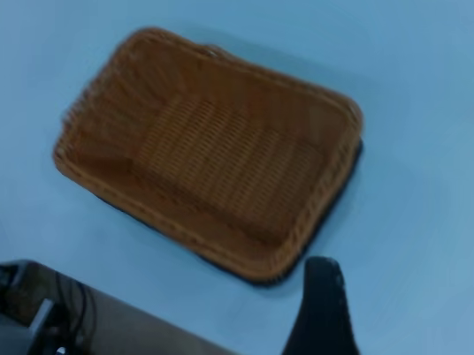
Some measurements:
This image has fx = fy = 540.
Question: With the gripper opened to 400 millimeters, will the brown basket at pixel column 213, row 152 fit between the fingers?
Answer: yes

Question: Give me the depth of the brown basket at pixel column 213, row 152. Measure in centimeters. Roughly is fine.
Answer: 65 centimeters

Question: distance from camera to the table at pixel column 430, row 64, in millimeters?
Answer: 672 millimeters

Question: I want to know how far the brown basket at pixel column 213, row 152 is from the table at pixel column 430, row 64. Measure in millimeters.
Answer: 290 millimeters

